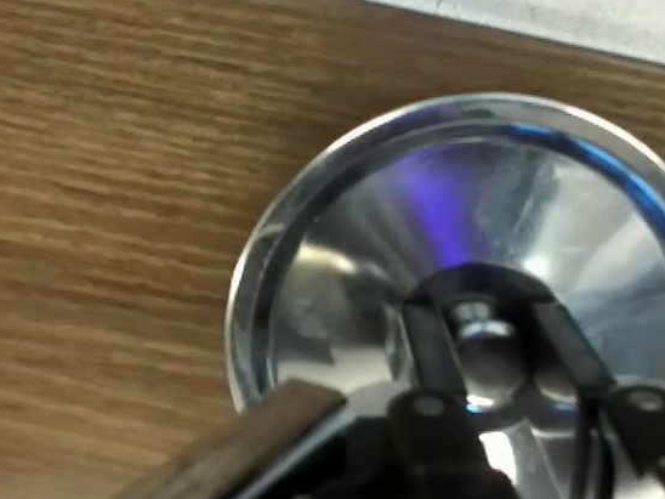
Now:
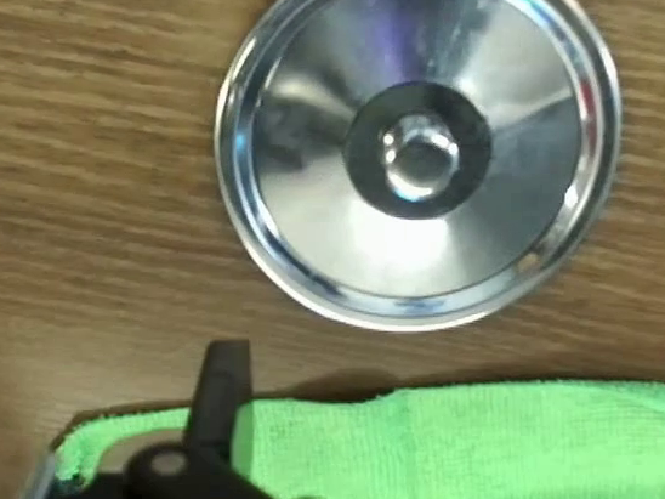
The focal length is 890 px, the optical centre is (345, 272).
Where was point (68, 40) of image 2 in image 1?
[81, 272]
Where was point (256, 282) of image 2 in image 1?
out of view
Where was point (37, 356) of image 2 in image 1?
out of view
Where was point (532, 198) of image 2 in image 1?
hidden
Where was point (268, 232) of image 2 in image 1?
hidden
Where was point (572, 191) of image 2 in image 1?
hidden
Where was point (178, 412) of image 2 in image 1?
out of view
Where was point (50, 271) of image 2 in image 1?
out of view
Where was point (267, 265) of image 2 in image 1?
out of view
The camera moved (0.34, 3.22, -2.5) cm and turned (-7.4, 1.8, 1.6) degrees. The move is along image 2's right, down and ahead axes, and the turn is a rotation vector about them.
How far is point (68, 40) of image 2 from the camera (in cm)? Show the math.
Match in image 1: (81, 272)
Lens distortion: small
Without the rotation = (81, 272) rotated by (7.4, -1.8, -1.6) degrees = (47, 164)
Disparity in y = 164 - 40 = 124 px
Pixels from centre = 164 - 272 = -108 px
Depth = (focal length * move down - pixels from centre * move ahead) / disparity = (890 * 3.22 - (-108) * (-2.5)) / 124 = (2865.8 - 270) / 124 = 2595.8 / 124 = 20.9 cm
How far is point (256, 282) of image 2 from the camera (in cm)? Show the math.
Match in image 1: out of view, so can't triangulate
Depth ~ 23.7 cm
